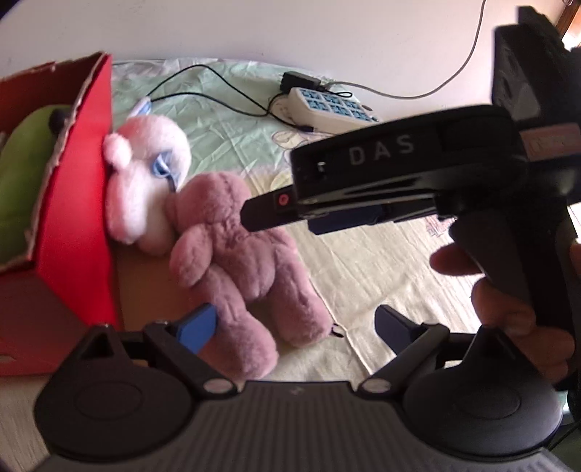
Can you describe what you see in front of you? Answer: I see two pink plush toys on a table with a patterned covering, next to a red box on the left that holds something green. A pale device with buttons and cables is at the back. My black gripper fingers are in the foreground, and a person's hand is holding a black handle on the right.
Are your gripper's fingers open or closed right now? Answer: They are open, with a gap between the two fingers.
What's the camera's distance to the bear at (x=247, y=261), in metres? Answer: 0.171m.
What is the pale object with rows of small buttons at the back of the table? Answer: It looks like a small electronic device with a keypad and a cable attached.
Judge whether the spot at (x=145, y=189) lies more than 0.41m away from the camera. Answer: No.
